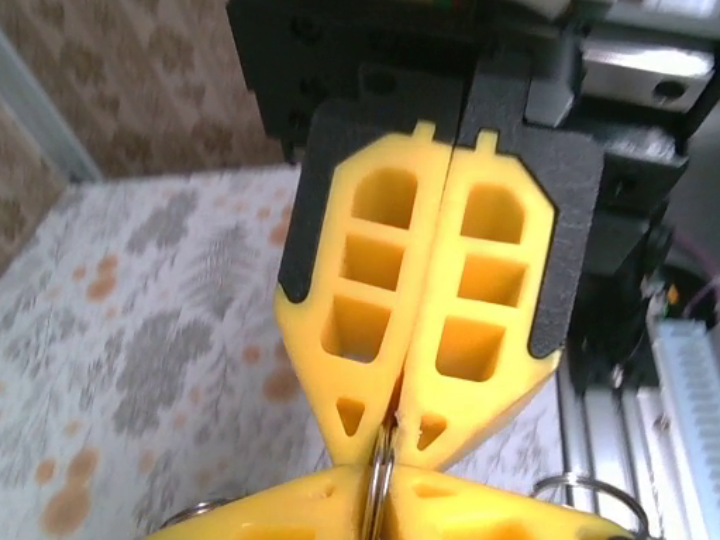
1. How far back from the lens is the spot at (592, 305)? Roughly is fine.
~0.48 m.
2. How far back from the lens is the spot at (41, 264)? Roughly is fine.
~0.75 m.
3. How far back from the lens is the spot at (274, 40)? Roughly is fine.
~0.12 m.
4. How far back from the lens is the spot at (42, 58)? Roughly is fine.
~0.79 m.
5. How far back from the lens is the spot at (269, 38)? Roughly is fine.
~0.12 m.
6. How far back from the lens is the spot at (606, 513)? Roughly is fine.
~0.07 m.
